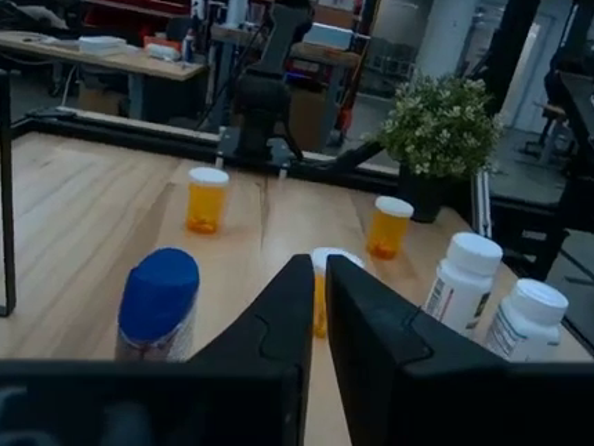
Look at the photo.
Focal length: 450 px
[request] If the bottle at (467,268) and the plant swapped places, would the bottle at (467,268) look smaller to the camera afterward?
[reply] yes
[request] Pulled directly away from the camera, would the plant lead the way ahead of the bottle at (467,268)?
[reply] yes
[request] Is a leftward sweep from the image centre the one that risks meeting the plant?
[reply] no
